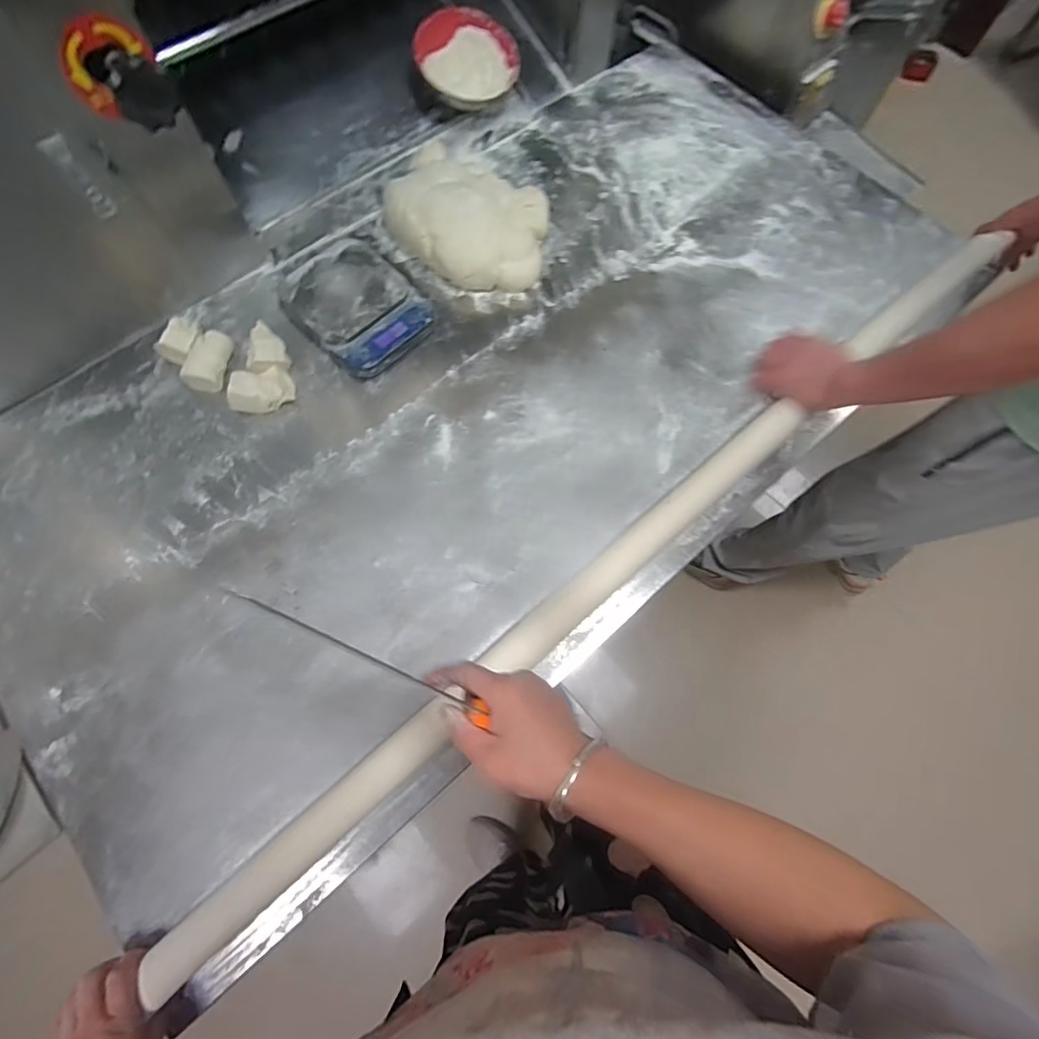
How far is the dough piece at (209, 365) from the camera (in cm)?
72.1
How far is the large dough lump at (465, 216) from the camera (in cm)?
79.5
